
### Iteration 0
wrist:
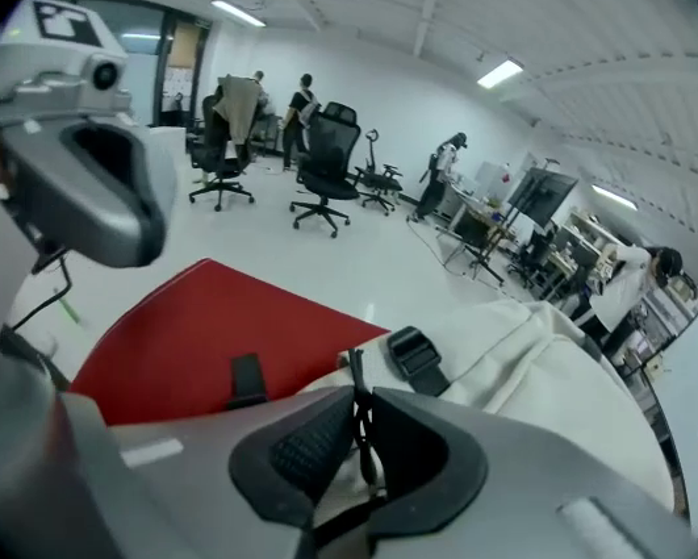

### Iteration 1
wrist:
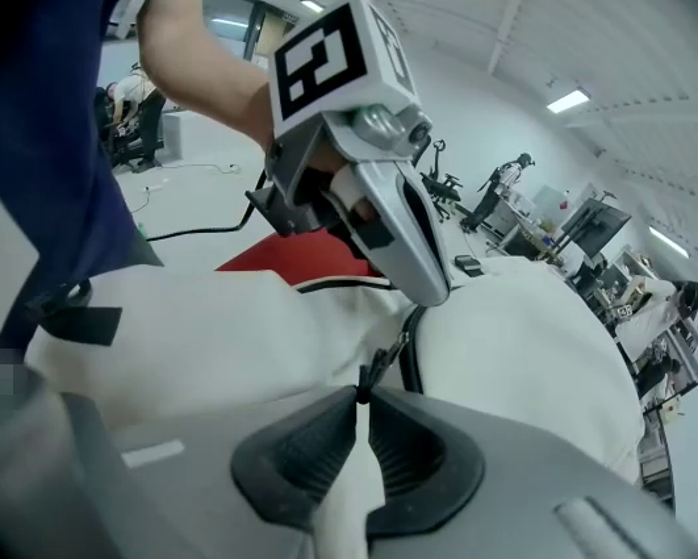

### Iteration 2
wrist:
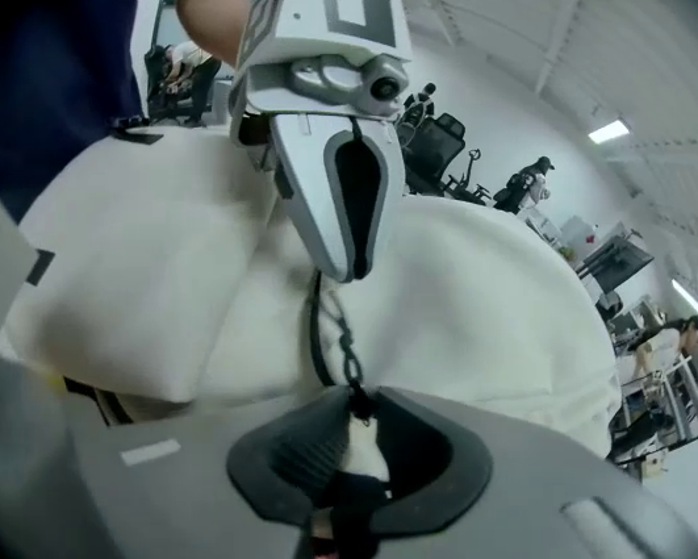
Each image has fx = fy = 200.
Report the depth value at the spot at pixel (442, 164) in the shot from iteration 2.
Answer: 189 cm from the camera.
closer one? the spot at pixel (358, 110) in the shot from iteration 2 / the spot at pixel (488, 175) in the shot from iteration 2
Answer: That would be the spot at pixel (358, 110) in the shot from iteration 2.
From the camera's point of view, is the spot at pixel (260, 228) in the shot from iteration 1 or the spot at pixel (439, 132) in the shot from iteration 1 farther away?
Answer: That's the spot at pixel (439, 132) in the shot from iteration 1.
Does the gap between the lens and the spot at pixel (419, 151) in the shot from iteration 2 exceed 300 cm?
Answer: no
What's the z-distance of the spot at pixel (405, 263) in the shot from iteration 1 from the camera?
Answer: 12 cm from the camera.
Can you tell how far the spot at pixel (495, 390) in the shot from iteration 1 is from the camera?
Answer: That's 12 cm.
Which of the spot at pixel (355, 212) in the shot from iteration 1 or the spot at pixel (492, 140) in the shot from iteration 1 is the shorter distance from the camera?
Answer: The nearer one is the spot at pixel (355, 212) in the shot from iteration 1.
